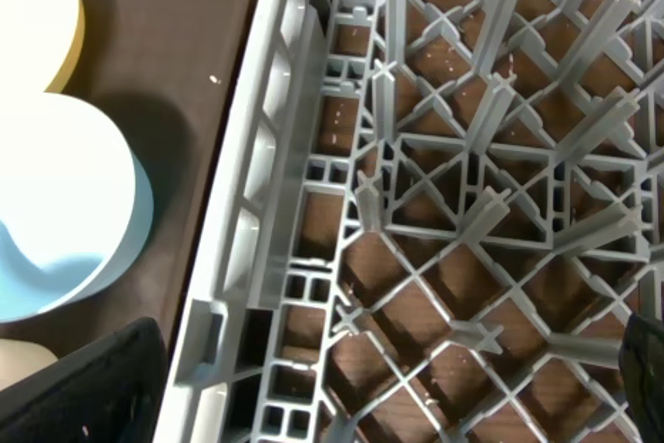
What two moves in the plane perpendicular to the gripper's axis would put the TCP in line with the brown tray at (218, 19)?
11.5 cm to the left; 4.5 cm up
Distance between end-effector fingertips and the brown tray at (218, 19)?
About 29.1 cm
